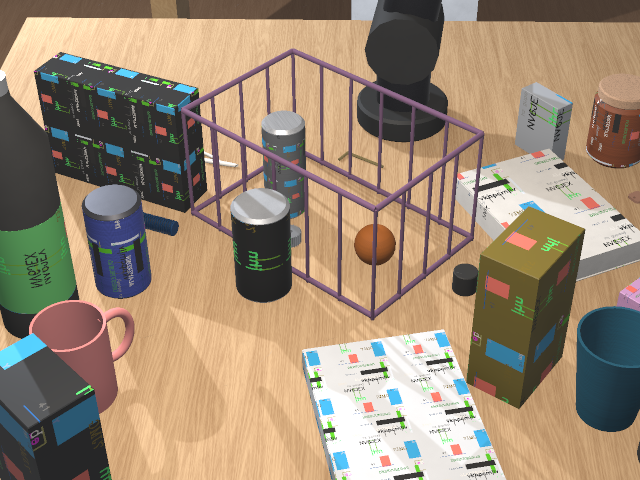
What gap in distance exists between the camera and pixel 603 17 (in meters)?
3.336

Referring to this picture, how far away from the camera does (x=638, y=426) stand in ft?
3.671

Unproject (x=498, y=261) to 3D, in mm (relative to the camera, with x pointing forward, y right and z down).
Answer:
(1048, 170, 21)

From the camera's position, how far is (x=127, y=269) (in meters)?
1.248

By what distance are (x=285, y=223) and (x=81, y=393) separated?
360mm

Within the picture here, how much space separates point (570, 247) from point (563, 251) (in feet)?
0.047

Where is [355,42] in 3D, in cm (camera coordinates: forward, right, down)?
(175.6, 5.7, -31.6)

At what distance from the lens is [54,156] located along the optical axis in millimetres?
1458

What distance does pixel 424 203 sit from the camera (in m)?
1.418

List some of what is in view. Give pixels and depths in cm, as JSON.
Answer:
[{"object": "cup", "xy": [604, 380], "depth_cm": 106.1}, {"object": "box", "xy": [523, 305], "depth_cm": 105.7}]

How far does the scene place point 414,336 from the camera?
1188mm

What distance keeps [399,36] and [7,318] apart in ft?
2.014

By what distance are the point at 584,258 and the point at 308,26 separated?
0.720 metres

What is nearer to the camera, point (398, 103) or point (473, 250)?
point (473, 250)

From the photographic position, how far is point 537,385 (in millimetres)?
1160

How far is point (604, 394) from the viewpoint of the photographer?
42.30 inches

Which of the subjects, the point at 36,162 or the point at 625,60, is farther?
the point at 625,60

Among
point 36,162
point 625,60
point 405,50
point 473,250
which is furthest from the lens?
point 625,60
